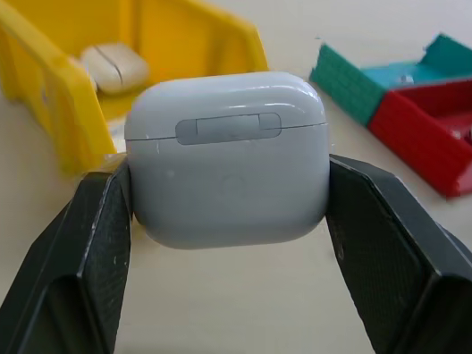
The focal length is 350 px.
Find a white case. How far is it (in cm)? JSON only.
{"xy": [229, 157], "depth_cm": 8.5}
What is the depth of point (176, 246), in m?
0.094
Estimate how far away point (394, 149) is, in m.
0.261
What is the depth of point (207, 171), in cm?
8.6
